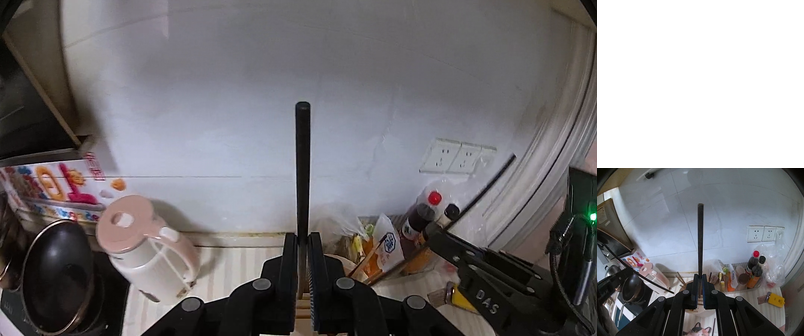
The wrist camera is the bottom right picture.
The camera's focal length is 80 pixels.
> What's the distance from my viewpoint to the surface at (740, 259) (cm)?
43.7 cm
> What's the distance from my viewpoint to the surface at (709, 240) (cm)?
37.7 cm
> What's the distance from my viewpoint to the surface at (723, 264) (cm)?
48.0 cm
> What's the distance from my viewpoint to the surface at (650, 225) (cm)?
33.1 cm
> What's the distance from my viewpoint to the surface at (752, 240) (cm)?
34.1 cm
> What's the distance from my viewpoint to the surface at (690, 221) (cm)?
31.4 cm
